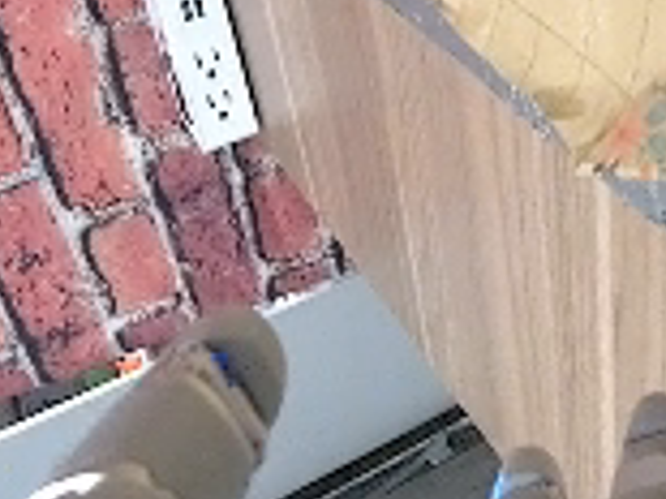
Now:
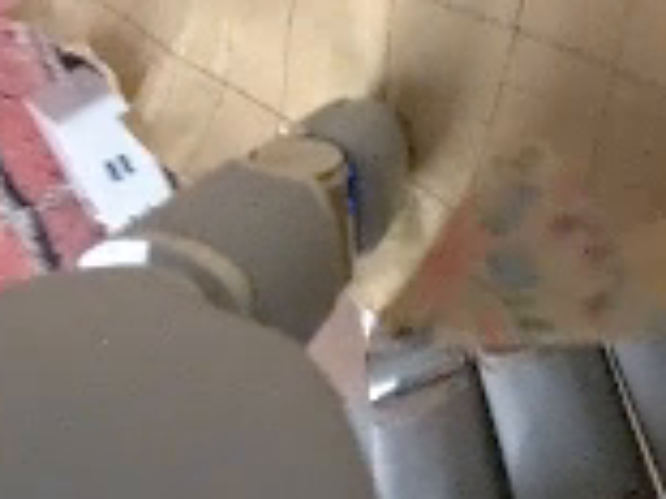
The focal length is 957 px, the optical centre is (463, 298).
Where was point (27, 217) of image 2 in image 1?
[102, 34]
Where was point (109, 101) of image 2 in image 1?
out of view
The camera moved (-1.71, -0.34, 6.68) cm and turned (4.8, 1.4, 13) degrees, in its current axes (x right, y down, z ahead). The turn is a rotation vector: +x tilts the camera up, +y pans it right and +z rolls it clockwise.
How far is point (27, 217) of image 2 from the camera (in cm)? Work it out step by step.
Same point in image 1: (102, 34)
Lens distortion: small, but non-square pixels can throw off triangulation
Estimated depth ≈ 64.6 cm
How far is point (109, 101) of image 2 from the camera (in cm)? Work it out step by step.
Same point in image 1: out of view, so can't triangulate
Estimated depth ≈ 57.0 cm
